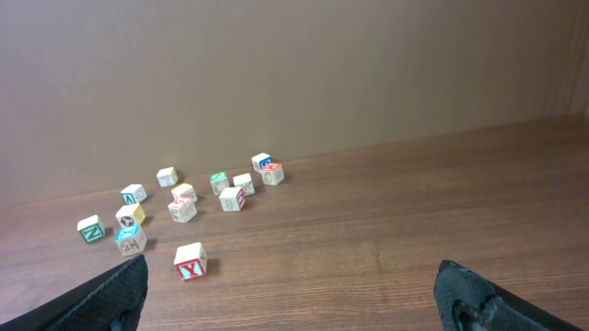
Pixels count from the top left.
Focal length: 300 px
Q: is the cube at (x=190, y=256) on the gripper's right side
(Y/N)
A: N.
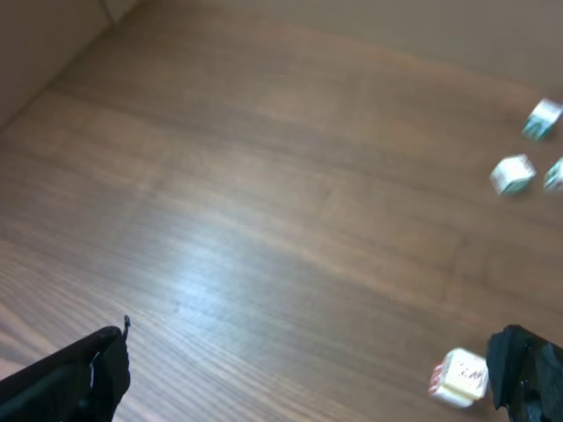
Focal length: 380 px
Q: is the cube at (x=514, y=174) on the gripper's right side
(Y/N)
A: Y.
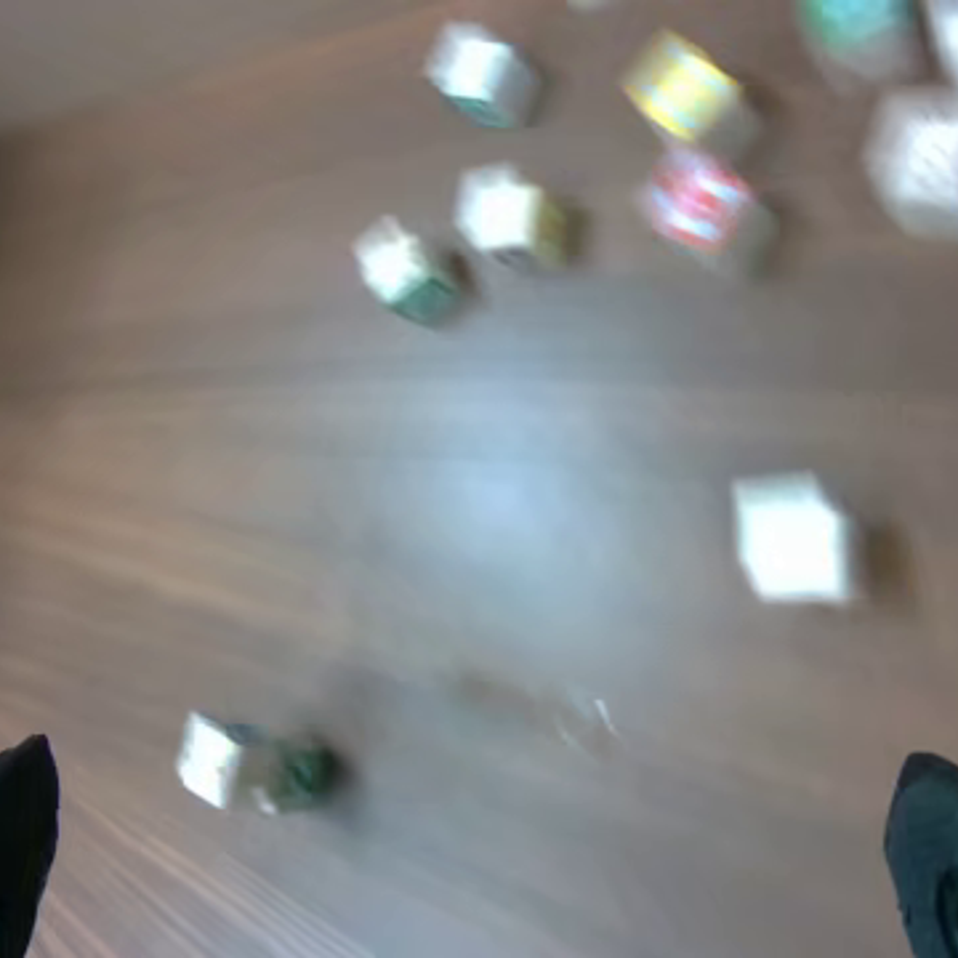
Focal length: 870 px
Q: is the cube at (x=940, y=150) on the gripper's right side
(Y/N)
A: Y.
